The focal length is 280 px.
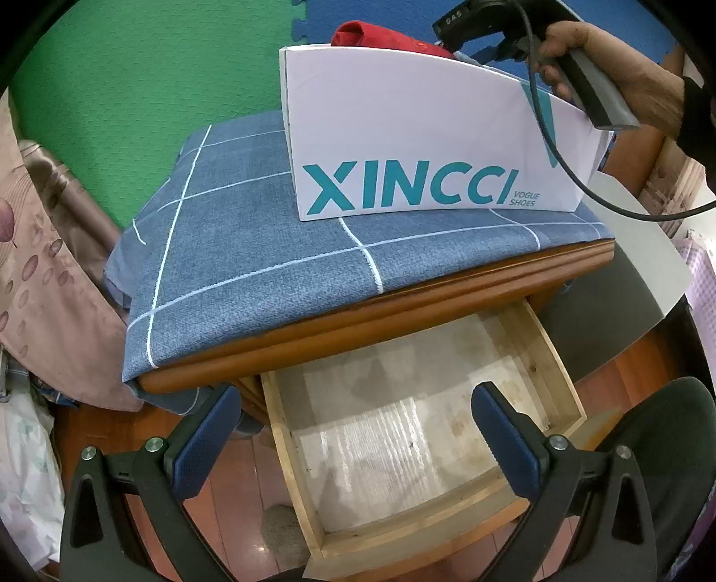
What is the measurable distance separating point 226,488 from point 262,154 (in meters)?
0.625

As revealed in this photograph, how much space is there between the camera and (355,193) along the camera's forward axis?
6.80 inches

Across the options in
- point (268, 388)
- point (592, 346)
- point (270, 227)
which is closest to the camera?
point (270, 227)

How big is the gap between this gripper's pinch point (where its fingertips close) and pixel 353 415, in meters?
0.222

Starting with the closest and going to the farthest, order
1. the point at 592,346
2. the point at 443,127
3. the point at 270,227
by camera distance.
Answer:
1. the point at 443,127
2. the point at 270,227
3. the point at 592,346

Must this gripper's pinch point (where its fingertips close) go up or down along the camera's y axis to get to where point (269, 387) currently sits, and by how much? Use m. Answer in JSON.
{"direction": "down", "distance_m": 0.054}

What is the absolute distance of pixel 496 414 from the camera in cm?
8.6

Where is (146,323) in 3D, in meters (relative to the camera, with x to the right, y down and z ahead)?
(-0.121, 0.011, 0.125)

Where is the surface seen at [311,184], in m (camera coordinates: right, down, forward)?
(-0.028, -0.075, 0.160)

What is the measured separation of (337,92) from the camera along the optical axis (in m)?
0.113

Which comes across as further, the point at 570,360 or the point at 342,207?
the point at 570,360

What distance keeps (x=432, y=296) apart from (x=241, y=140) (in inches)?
11.67

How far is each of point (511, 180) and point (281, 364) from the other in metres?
0.217

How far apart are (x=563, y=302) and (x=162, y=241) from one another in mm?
591

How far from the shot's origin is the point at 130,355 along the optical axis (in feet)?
0.385

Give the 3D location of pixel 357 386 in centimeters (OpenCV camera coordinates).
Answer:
(0.1, 10.6, 34.8)

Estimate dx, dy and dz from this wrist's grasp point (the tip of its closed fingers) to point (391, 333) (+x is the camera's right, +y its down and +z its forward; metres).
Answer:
(0.021, -0.018, 0.030)

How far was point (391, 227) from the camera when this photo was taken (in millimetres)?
175

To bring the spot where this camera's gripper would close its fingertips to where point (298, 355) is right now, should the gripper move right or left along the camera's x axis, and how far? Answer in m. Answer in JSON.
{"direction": "left", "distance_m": 0.032}

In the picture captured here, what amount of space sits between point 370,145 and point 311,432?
30.8cm

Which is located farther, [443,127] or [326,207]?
[326,207]

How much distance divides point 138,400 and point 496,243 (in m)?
0.751

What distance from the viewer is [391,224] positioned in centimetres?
17.8

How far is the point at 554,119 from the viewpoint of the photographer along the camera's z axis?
130 mm

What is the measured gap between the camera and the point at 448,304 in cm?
16.4

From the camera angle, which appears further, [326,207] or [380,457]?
[380,457]

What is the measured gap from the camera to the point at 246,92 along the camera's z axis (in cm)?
34.8
